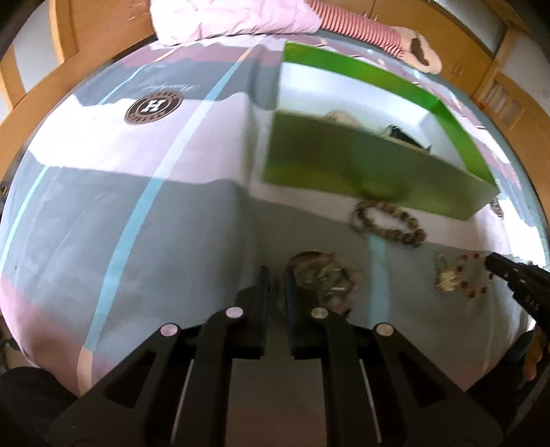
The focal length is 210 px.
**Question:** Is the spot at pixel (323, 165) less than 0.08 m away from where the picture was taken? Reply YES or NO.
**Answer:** NO

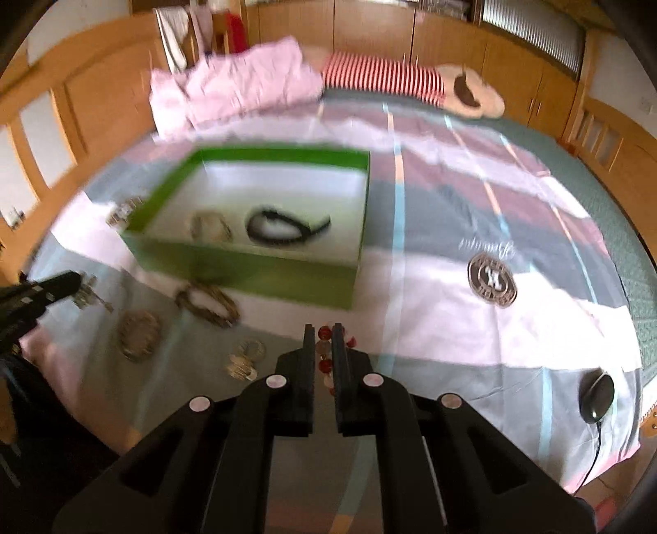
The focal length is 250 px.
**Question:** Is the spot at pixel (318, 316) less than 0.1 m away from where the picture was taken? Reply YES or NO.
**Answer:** NO

